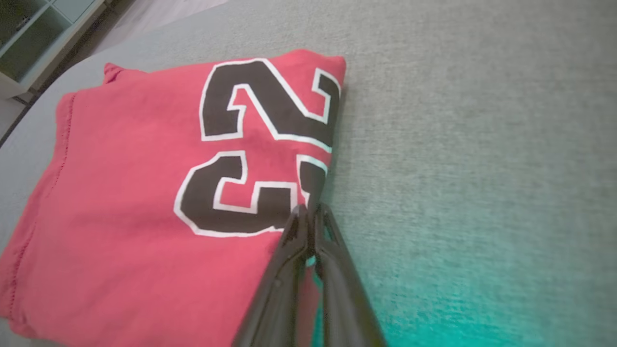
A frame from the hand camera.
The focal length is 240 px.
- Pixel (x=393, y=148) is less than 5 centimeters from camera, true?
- no
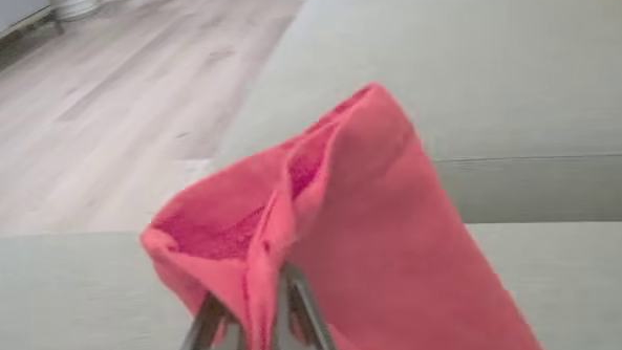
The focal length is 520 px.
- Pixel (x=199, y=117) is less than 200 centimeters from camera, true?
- yes
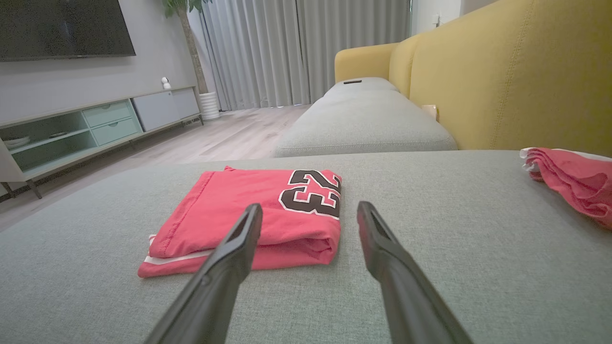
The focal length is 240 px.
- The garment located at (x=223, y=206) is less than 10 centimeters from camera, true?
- no
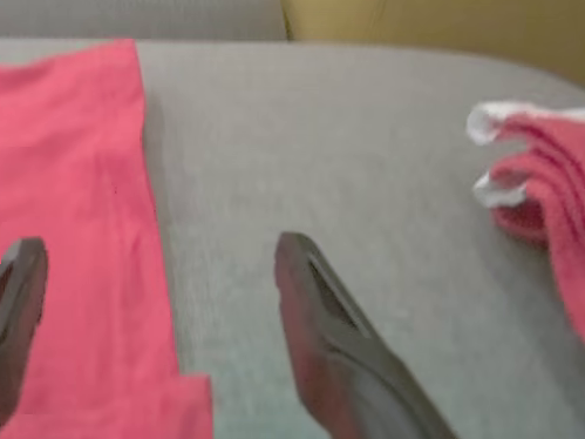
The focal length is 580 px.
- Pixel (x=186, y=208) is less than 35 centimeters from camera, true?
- yes
